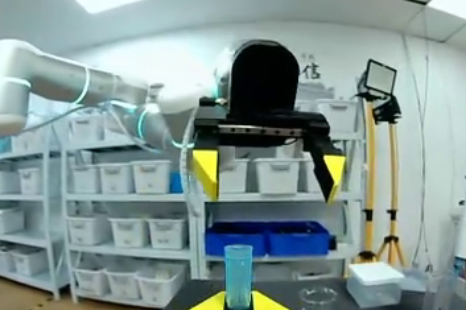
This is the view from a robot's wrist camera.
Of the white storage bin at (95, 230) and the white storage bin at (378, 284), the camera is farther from the white storage bin at (95, 230).
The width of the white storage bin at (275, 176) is 26.7 cm.
